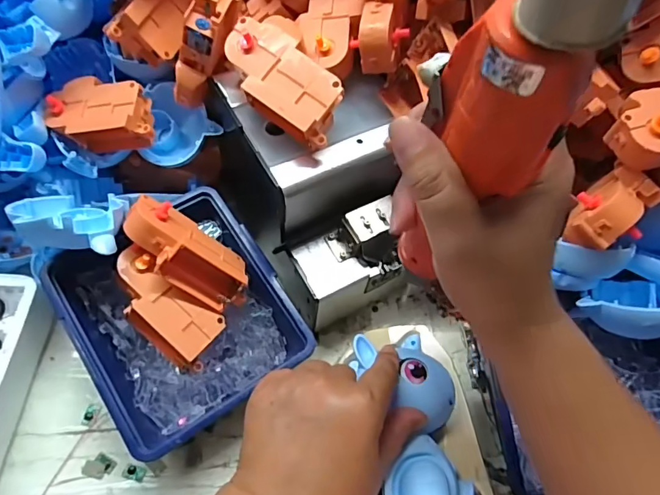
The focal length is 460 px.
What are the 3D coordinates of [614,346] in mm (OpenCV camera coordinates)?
(228, 79, 368)

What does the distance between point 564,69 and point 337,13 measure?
0.240 metres

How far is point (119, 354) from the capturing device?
0.346 meters

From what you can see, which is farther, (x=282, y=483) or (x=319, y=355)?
(x=319, y=355)

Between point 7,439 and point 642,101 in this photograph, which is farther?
point 7,439

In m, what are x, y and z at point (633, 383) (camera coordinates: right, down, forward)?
(0.229, 0.103, 0.348)

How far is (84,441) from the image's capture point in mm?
353

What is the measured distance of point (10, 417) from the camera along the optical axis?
0.343 metres

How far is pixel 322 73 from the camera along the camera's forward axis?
0.304m

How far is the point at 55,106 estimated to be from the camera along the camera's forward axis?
36.6cm

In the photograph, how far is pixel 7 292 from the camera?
37.2 centimetres

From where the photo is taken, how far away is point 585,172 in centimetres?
36.2

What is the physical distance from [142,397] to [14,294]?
0.469 feet

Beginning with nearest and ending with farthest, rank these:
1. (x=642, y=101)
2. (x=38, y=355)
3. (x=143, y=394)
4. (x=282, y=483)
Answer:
(x=282, y=483) < (x=642, y=101) < (x=143, y=394) < (x=38, y=355)

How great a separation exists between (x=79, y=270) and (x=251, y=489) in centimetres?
22.5

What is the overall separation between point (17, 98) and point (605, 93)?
1.398 feet

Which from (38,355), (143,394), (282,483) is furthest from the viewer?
(38,355)

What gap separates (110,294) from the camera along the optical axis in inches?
14.49

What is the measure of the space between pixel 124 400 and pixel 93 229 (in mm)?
125

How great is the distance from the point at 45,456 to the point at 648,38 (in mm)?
513

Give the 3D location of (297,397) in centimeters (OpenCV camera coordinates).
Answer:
(-1.8, 8.1, 24.9)

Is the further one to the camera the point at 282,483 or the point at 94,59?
the point at 94,59

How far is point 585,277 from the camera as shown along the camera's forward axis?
315mm
